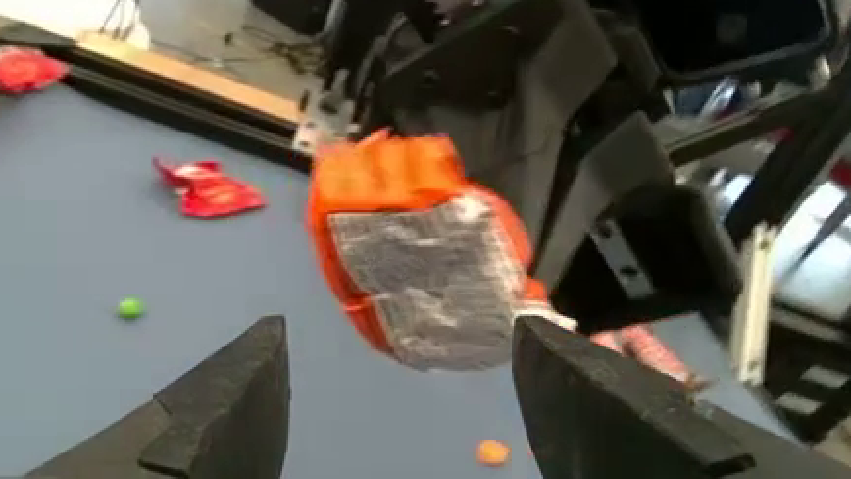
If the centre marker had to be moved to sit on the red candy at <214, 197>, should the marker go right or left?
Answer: left
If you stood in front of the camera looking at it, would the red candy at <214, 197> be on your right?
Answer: yes
